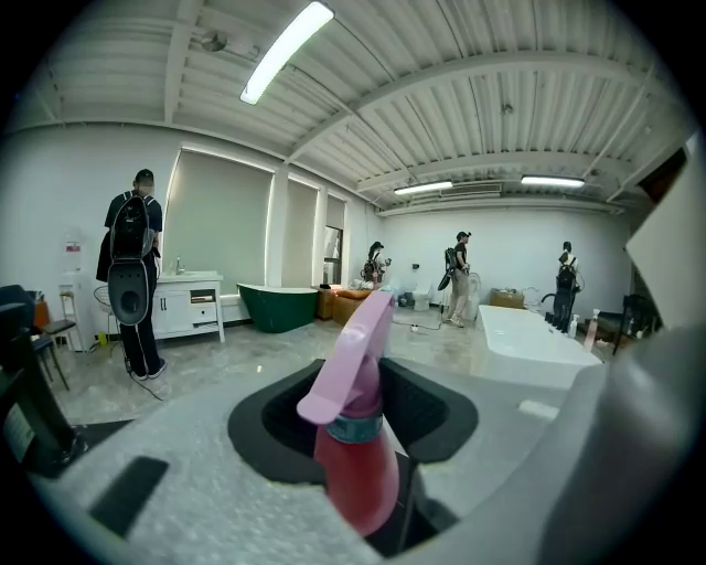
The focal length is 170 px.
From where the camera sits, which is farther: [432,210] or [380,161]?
[432,210]

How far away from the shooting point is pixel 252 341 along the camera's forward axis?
1.788 metres

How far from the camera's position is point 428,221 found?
397.2cm

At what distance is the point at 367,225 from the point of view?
14.593 ft

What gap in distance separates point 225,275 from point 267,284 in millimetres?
707

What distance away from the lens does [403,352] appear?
1766 mm

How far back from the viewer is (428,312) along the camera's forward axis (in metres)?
3.411

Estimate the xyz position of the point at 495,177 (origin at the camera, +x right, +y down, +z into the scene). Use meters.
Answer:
(2.818, -2.073, 2.371)

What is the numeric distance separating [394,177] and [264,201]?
8.166 ft

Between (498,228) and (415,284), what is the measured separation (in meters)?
2.424

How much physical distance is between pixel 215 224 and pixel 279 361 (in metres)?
2.067

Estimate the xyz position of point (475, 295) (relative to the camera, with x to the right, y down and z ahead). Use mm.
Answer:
(2479, 278, 2927)

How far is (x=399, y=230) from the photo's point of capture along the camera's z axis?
4.493 m

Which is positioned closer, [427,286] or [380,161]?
[380,161]

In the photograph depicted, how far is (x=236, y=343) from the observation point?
1666 millimetres

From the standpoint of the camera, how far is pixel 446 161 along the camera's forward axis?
7.593ft

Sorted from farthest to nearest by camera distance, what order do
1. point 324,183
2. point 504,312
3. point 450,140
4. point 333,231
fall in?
point 333,231 → point 324,183 → point 450,140 → point 504,312
